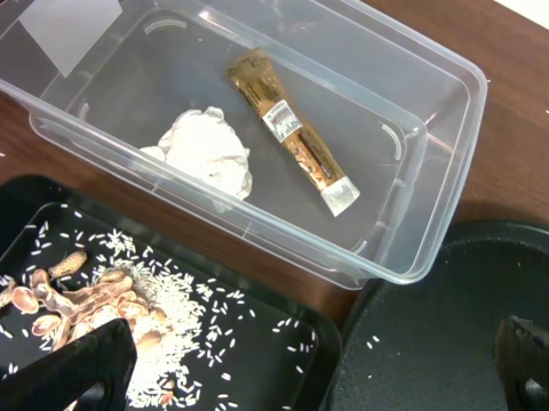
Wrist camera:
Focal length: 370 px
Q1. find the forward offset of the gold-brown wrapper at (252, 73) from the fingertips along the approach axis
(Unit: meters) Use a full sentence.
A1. In the pointing direction, the distance still to close between the jaws and the gold-brown wrapper at (252, 73) is 0.285 meters.

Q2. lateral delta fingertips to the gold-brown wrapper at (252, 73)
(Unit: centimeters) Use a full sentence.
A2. Lining my fingers up with the gold-brown wrapper at (252, 73) takes a sideways move of 5.9 centimeters to the left.

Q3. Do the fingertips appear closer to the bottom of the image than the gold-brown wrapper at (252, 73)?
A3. Yes.

